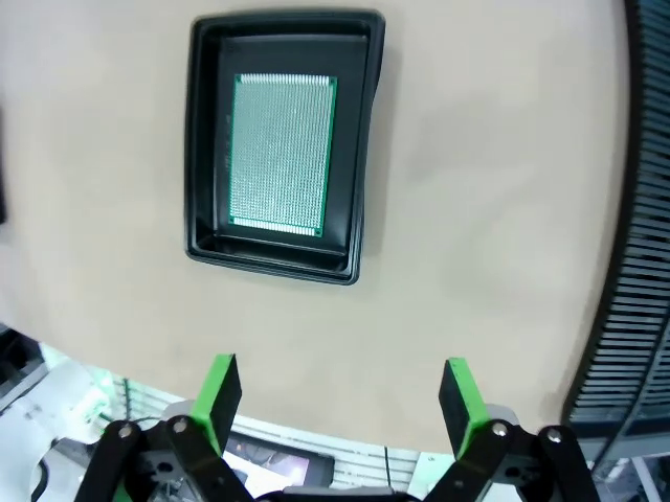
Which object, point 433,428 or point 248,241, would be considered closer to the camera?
point 248,241

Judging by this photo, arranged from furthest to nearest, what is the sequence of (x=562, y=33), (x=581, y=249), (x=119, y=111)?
(x=119, y=111) > (x=581, y=249) > (x=562, y=33)

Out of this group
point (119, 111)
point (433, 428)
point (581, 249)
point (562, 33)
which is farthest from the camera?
point (433, 428)

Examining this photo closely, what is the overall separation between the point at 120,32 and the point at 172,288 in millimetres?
254

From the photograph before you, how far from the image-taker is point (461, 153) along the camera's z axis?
0.247 m

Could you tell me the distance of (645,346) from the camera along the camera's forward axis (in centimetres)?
23.7

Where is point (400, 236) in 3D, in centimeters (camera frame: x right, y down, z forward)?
(4.9, -1.8, 27.7)

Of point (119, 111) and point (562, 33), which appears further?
point (119, 111)

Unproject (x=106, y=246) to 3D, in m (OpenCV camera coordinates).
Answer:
(-0.239, -0.016, 0.342)

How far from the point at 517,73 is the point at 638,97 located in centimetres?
9.8

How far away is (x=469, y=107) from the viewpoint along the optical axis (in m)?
0.235

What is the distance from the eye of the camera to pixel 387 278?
0.290 m

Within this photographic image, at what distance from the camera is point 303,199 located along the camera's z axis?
0.921 ft

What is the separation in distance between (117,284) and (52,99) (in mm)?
223

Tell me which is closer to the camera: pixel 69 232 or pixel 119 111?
pixel 119 111

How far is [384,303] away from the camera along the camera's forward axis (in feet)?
0.979

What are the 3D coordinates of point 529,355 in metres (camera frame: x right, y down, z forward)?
(0.167, 0.081, 0.286)

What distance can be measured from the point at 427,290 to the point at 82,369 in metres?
0.700

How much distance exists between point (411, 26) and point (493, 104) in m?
0.079

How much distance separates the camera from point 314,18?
20.9 centimetres

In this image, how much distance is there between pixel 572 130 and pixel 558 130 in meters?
0.011

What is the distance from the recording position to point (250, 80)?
0.842 ft

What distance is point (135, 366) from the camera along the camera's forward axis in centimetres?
39.3
